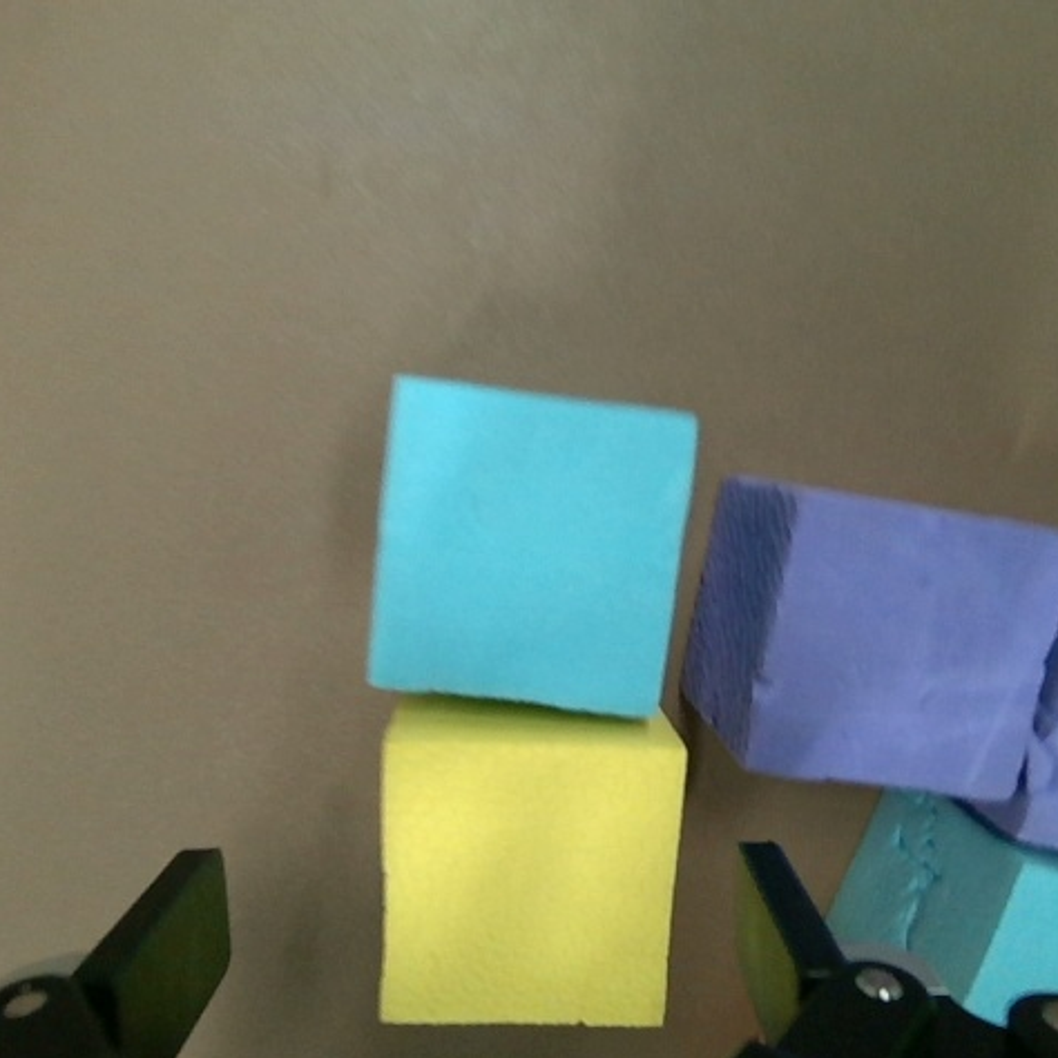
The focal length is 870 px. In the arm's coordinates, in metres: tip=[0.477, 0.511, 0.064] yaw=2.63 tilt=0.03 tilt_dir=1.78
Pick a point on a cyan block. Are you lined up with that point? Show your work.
Cyan block: pixel (536, 507)
Where the gripper would land: (481, 853)
Offset right in the image ≈ 0.011 m
Offset up in the image ≈ 0.065 m
Image right, in the arm's axes = (cos(yaw), sin(yaw)) = (cos(2.63), sin(2.63)) = (-0.872, 0.490)
Image up, in the arm's axes = (-sin(yaw), cos(yaw)) = (-0.490, -0.872)
Move = offset right · image right + offset up · image up = 0.011 · (-0.872, 0.490) + 0.065 · (-0.490, -0.872) = (-0.041, -0.051) m
Goal = tip + move = (0.477, 0.511) + (-0.041, -0.051) = (0.436, 0.460) m
Length of the move = √((-0.041)² + (-0.051)²) = 0.065 m
Lined up (within 0.02 m)? 0.065 ≥ 0.02, so no
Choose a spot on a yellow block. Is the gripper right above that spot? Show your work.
Yellow block: pixel (530, 820)
Where the gripper would land: (481, 853)
Offset right in the image ≈ 0.009 m
Offset up in the image ≈ 0.008 m
Image right, in the arm's axes = (cos(yaw), sin(yaw)) = (cos(2.63), sin(2.63)) = (-0.872, 0.490)
Image up, in the arm's axes = (-sin(yaw), cos(yaw)) = (-0.490, -0.872)
Move = offset right · image right + offset up · image up = 0.009 · (-0.872, 0.490) + 0.008 · (-0.490, -0.872) = (-0.012, -0.003) m
Goal = tip + move = (0.477, 0.511) + (-0.012, -0.003) = (0.465, 0.508) m
Length of the move = √((-0.012)² + (-0.003)²) = 0.012 m
Lined up (within 0.02 m)? 0.012 < 0.02, so yes
